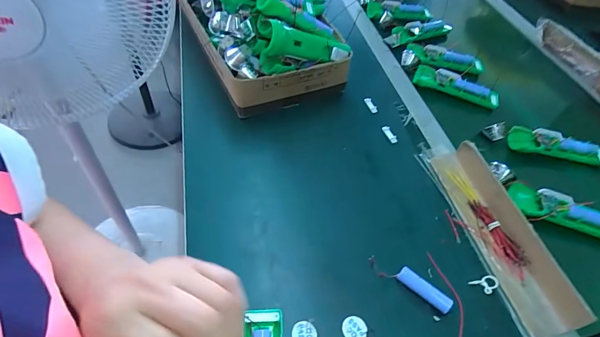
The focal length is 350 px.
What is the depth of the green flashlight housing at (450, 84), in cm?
69.3
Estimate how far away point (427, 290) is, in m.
0.41
